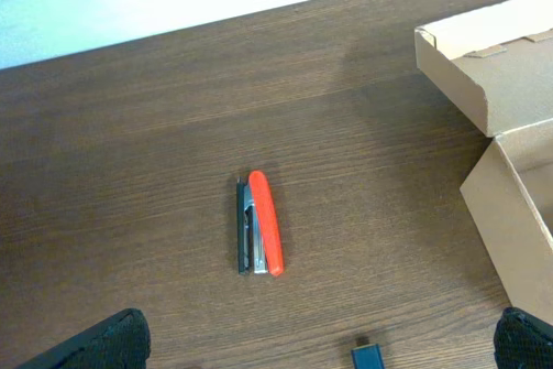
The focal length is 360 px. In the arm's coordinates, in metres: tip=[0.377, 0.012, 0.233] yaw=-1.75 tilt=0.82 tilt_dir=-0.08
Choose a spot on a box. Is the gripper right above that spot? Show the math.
Box: at (552, 69)
Spot straight below the gripper: (352, 330)
Offset right in the image ≈ 0.184 m
Offset up in the image ≈ 0.215 m
Image right, in the arm's axes = (cos(yaw), sin(yaw)) = (cos(-1.75), sin(-1.75)) = (-0.178, -0.984)
Image up, in the arm's axes = (-sin(yaw), cos(yaw)) = (0.984, -0.178)
Move = offset right × image right + offset up × image up = 0.184 × (-0.178, -0.984) + 0.215 × (0.984, -0.178) = (0.179, -0.219) m
Target = tip + move = (0.377, 0.012) + (0.179, -0.219) = (0.556, -0.207) m
Distance to move = √(0.179² + (-0.219)²) = 0.283 m
Lined up (within 0.02 m)? 0.283 ≥ 0.02, so no
